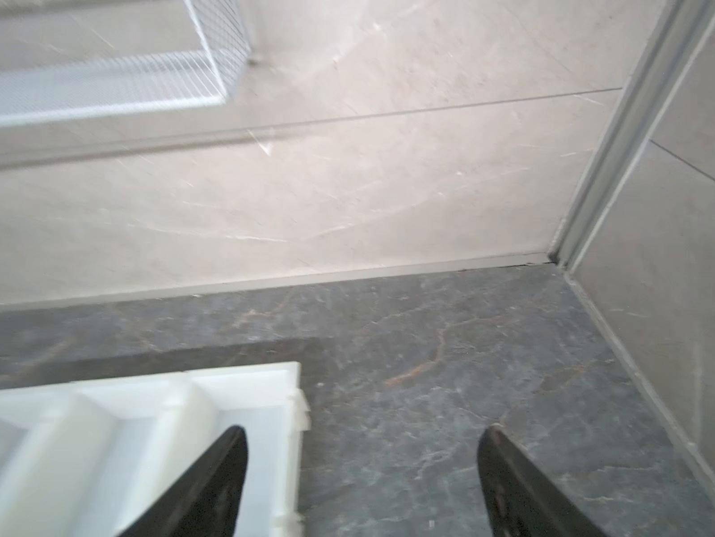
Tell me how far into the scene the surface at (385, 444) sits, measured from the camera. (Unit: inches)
It's roughly 12.6 inches from the lens.
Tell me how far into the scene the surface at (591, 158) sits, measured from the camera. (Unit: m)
I'd say 0.399 metres.
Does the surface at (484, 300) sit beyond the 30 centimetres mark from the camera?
Yes
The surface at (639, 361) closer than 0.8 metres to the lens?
Yes
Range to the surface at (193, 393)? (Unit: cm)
Roughly 31.2 centimetres from the viewpoint.
